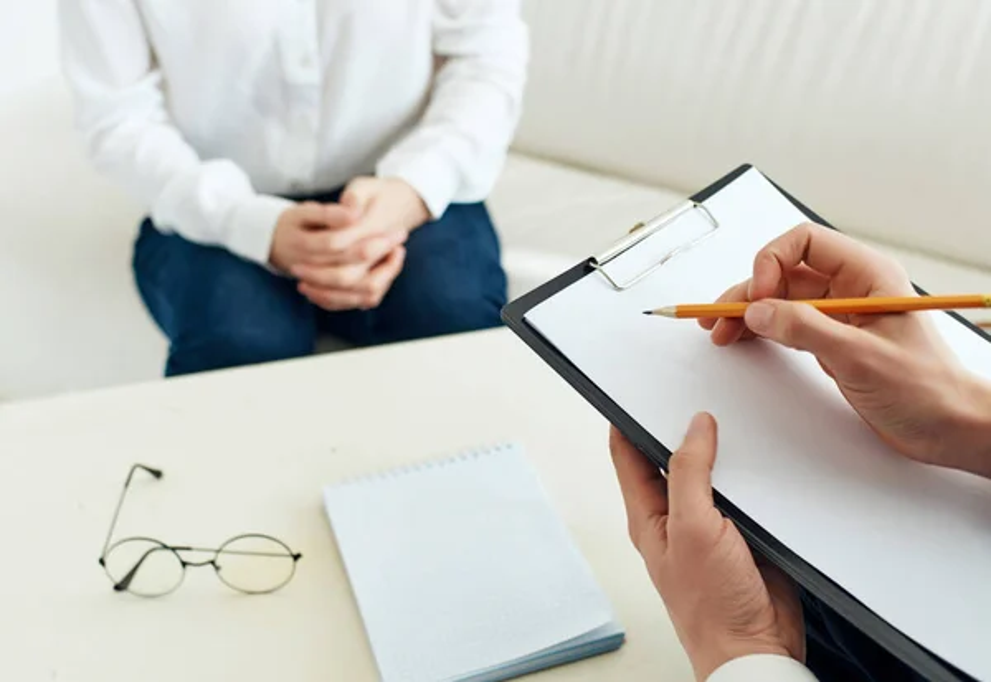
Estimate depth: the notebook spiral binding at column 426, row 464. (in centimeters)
About 111.3cm
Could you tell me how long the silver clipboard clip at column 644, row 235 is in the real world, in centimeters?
About 8.6cm
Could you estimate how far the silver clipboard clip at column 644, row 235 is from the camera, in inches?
About 39.5in
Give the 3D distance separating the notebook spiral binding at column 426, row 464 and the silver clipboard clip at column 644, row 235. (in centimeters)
About 25.3cm
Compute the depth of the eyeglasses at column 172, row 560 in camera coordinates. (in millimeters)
About 1049mm
